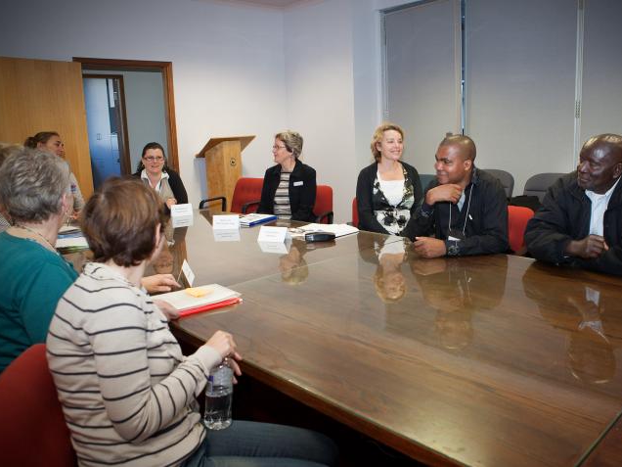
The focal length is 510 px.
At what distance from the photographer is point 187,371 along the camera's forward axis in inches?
48.8

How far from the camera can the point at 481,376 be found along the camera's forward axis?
50.3 inches

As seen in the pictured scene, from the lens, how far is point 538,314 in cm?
166

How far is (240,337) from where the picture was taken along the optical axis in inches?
63.9

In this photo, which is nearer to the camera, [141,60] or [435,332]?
[435,332]

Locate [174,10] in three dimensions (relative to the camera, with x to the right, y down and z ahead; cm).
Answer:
(-172, -281, 651)

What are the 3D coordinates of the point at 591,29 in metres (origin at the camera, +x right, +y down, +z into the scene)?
(2.68, -1.95, 4.84)

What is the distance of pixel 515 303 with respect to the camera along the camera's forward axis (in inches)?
70.3

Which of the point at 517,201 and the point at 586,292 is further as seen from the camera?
the point at 517,201

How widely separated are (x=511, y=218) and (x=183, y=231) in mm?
2138

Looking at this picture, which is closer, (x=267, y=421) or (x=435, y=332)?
(x=435, y=332)

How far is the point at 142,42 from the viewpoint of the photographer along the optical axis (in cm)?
632

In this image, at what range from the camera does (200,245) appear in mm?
3080

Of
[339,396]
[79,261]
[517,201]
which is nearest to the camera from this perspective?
[339,396]

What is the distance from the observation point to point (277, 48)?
24.6 ft

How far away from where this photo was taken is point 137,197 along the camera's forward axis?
4.21ft

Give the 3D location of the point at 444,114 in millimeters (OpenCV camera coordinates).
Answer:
(1594, -1423, 6071)

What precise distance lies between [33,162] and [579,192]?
2.33m

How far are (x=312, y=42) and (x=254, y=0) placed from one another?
942mm

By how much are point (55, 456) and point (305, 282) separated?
3.85ft

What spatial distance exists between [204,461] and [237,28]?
22.1 feet

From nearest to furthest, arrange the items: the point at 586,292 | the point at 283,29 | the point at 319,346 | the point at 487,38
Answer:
1. the point at 319,346
2. the point at 586,292
3. the point at 487,38
4. the point at 283,29

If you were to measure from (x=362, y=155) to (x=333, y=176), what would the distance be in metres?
0.56
